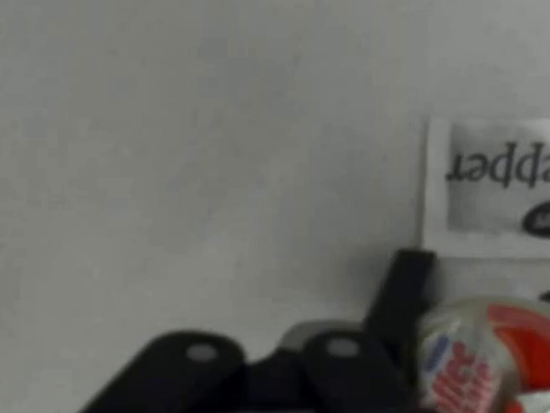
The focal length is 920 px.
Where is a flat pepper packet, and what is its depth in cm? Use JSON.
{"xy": [501, 190], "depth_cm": 16.7}
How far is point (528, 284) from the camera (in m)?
0.17
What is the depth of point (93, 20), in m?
0.17
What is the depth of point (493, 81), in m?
0.16
